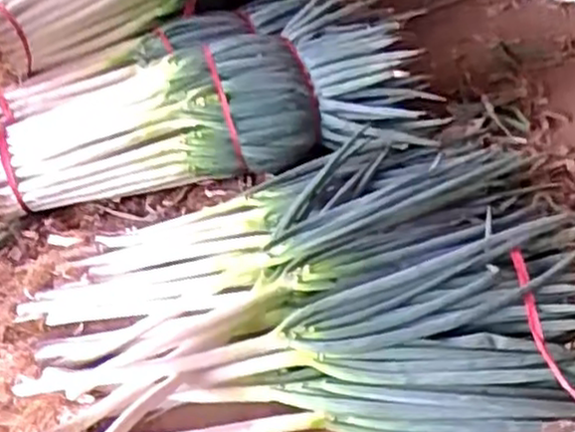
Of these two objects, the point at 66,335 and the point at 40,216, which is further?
the point at 40,216

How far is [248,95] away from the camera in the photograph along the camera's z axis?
1503 mm

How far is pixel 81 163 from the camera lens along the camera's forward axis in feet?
5.131

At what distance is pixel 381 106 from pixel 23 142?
2.639 ft

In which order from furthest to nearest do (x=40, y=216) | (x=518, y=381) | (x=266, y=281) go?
(x=40, y=216)
(x=266, y=281)
(x=518, y=381)

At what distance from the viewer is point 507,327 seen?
1125 millimetres

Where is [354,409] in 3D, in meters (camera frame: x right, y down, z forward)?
(0.091, 0.263, 1.034)

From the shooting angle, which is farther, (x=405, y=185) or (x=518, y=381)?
(x=405, y=185)

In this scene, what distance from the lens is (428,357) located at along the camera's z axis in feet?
3.496

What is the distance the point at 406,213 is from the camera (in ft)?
4.094

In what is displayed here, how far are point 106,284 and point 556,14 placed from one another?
5.643ft

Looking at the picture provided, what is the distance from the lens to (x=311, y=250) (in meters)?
1.180

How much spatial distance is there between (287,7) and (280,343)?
3.647 ft

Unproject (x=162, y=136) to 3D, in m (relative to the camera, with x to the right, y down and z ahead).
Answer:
(-0.249, -0.158, 1.510)

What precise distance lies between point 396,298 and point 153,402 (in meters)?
0.385

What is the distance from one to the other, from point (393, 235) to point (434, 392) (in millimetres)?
274

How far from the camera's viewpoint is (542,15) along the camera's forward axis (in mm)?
2412

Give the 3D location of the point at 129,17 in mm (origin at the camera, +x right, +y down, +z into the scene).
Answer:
(-391, -492, 1875)

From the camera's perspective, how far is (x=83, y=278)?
52.77 inches

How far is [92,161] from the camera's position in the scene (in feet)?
5.096

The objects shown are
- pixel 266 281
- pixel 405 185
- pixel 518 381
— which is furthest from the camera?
pixel 405 185

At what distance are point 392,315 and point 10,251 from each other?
786mm

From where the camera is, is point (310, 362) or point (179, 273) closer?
point (310, 362)
